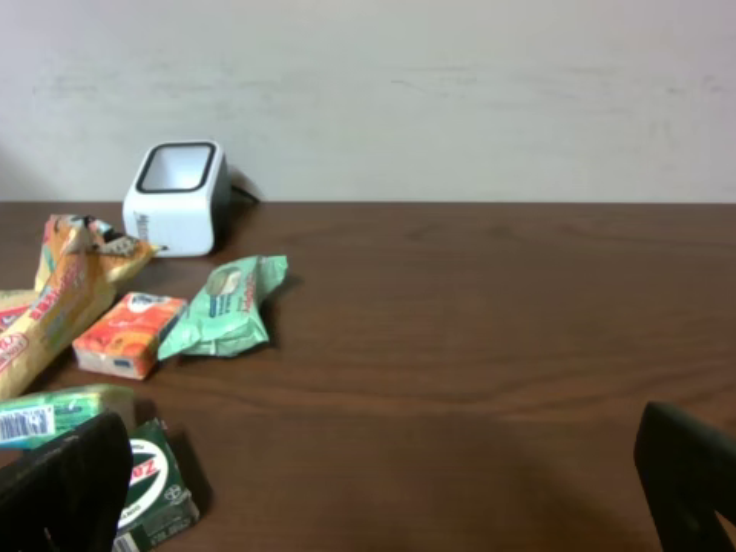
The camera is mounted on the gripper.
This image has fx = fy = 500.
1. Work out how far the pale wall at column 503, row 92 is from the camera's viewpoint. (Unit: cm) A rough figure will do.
The distance between the lens and the pale wall at column 503, row 92 is 54 centimetres.
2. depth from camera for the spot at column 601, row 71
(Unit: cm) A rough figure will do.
Relative to the camera, the spot at column 601, row 71 sits at a depth of 52 centimetres.
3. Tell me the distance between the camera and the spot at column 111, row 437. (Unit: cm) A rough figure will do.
The spot at column 111, row 437 has a depth from the camera of 9 centimetres.
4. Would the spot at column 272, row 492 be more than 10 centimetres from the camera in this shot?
yes
